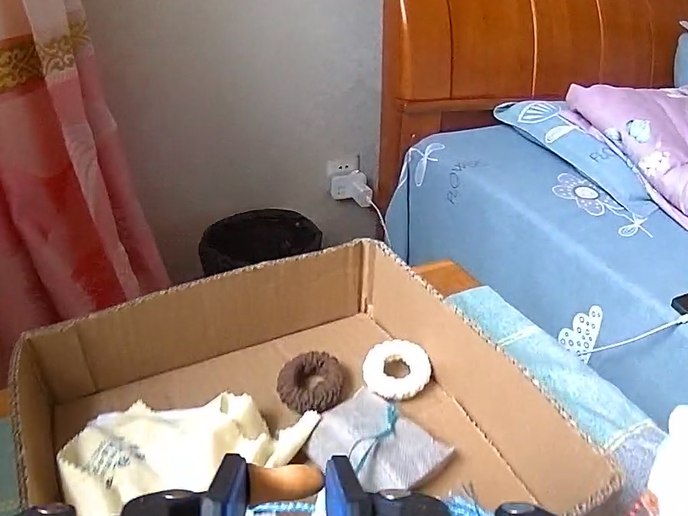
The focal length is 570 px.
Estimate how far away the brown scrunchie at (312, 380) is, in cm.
37.2
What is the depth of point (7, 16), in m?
0.564
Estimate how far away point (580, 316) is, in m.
0.795
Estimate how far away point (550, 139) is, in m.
1.032
